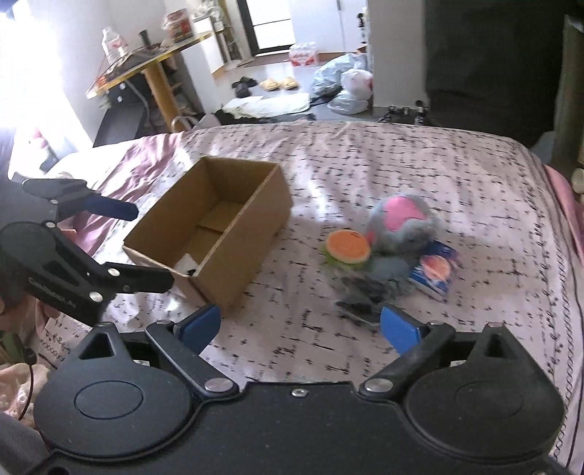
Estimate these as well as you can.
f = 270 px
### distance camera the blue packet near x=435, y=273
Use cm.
31 centimeters

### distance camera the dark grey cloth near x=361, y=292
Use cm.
29 centimeters

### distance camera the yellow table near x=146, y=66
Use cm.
64 centimeters

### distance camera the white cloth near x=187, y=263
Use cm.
36 centimeters

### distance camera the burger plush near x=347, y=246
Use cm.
35 centimeters

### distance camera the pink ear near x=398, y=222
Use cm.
32 centimeters

